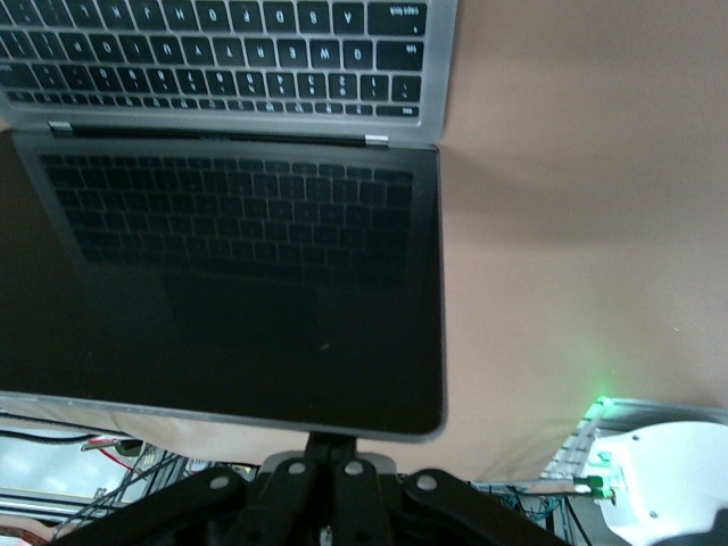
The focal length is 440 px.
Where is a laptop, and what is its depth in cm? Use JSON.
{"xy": [229, 158], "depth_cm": 27.2}
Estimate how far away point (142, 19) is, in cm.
24.5
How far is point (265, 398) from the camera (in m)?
0.145
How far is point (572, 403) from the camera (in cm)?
48.6
